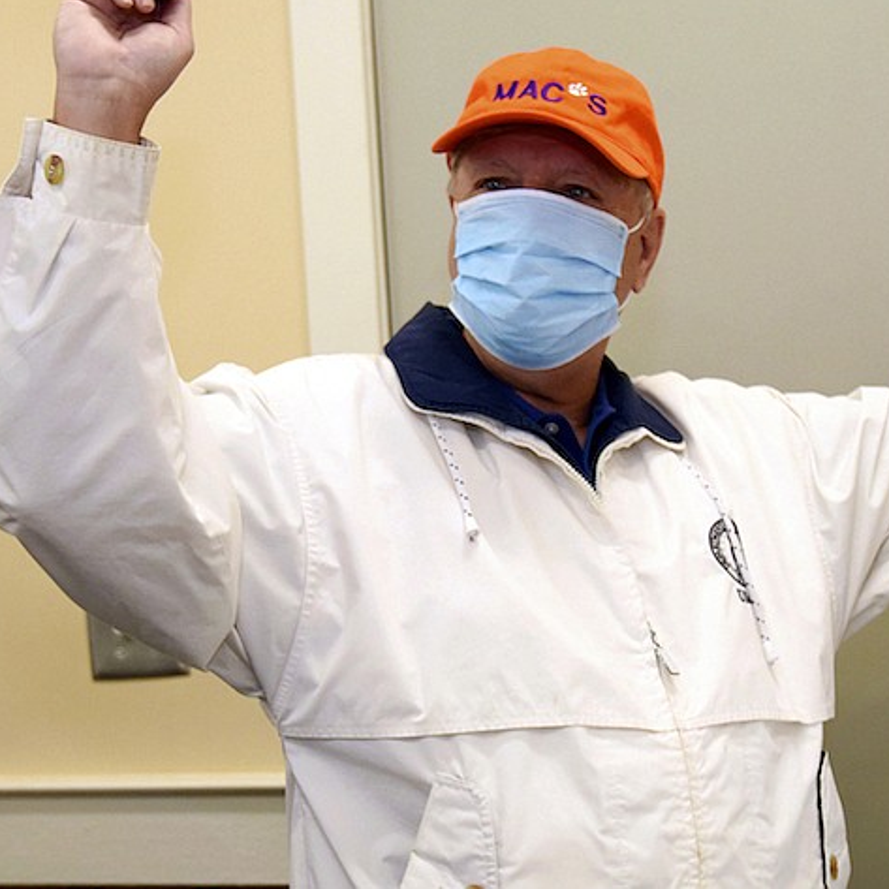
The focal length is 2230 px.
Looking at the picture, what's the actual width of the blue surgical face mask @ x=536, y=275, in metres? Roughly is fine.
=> roughly 0.16 m
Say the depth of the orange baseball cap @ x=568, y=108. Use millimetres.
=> The camera is 2014 mm from the orange baseball cap @ x=568, y=108.
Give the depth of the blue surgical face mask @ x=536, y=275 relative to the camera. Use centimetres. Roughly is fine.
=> It's roughly 194 cm from the lens.
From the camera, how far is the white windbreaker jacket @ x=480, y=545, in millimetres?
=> Estimated at 1885 mm.
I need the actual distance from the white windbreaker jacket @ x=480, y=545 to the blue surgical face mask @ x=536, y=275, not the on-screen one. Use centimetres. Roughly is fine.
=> Estimated: 24 cm.
